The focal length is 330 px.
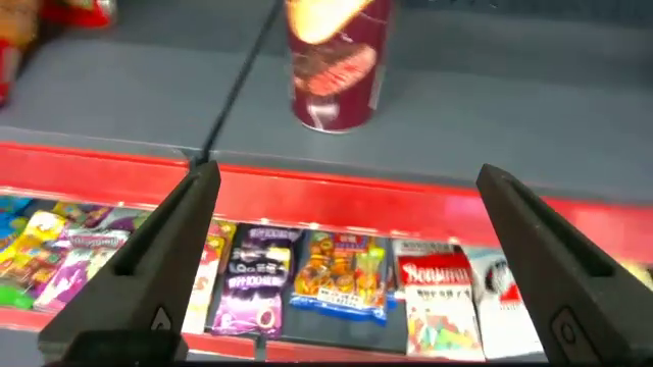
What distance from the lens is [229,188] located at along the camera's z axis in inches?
8.50

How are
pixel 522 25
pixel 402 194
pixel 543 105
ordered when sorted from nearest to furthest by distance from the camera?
pixel 402 194
pixel 543 105
pixel 522 25

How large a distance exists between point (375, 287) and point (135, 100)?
0.441m

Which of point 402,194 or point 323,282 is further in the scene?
point 323,282

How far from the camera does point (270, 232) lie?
61.2cm

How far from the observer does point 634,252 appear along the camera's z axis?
220mm

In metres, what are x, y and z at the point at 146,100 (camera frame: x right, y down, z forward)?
(-0.137, -0.068, 0.252)

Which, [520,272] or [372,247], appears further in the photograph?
[372,247]

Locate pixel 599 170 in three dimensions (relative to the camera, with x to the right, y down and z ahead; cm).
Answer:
(18.7, -1.3, 22.6)

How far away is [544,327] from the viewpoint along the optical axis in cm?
9.0

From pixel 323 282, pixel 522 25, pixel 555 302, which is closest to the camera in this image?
pixel 555 302

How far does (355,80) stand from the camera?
0.207m

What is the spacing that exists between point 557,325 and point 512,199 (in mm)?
38

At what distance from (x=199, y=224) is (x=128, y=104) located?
188mm

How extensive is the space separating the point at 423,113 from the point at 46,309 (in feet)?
2.175

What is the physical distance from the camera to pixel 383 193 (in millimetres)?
210

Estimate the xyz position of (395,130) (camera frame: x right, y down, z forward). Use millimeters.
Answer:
(50, -42, 241)

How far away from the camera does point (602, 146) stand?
24.7 centimetres

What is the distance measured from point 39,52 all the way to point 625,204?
0.474 metres

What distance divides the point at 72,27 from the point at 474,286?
25.22 inches

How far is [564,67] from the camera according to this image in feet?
1.074

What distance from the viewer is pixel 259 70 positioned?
0.285 metres
